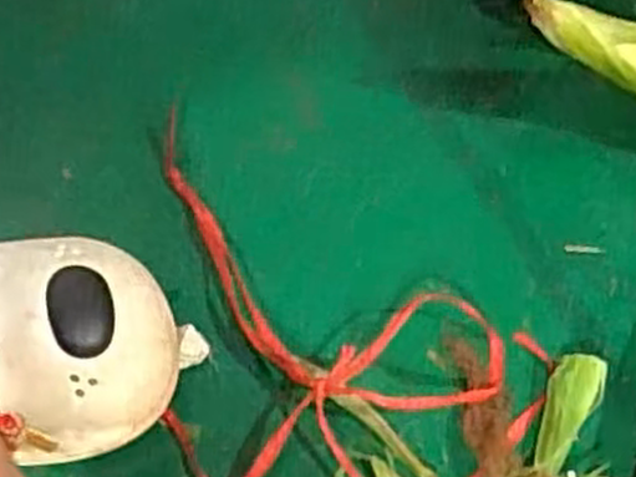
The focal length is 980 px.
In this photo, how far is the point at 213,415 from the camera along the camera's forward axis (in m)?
0.535

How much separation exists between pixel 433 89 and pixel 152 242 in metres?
0.193

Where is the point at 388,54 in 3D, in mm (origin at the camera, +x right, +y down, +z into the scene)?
(43, -110, 613)

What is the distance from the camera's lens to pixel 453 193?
0.578m

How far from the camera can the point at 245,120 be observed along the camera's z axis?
1.968 ft

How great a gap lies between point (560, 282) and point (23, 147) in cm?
32.4

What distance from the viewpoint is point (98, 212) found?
0.576 m

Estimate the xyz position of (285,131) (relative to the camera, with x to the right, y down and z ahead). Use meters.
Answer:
(-0.019, -0.062, 0.594)

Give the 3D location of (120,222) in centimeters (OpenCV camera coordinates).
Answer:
(-11.4, -0.8, 57.1)

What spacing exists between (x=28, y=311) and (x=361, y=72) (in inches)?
10.22

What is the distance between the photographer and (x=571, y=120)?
595mm

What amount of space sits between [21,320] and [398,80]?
0.274 meters

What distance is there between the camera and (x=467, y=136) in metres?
0.594

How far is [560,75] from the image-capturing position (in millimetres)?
601

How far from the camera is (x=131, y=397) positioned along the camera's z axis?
476mm

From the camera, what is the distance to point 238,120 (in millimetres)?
600
